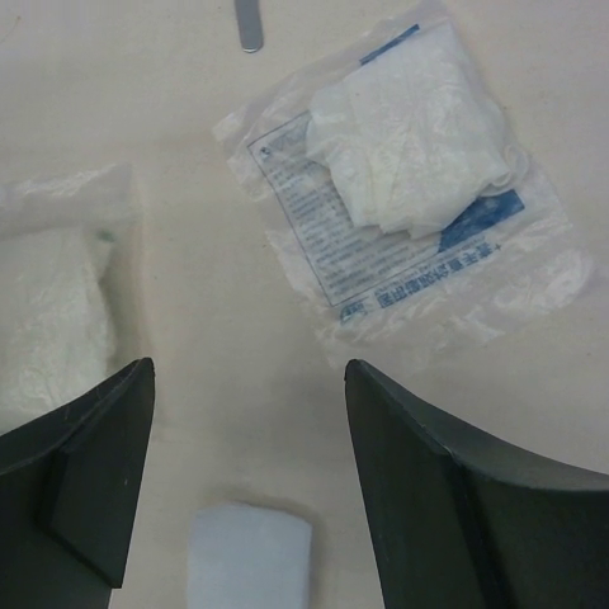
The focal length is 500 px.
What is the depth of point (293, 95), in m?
0.208
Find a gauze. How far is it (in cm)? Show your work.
Location: (409, 132)
Opposite edges: (365, 66), (455, 218)
Apparent span = sqrt((455 - 365)^2 + (218 - 66)^2) = 177 px
Physical span ≈ 6.8 cm
Depth = focal length * physical span / apparent span = 500 * 6.8 / 177 = 19.2 cm
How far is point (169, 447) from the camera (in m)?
0.217
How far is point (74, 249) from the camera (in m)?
0.216
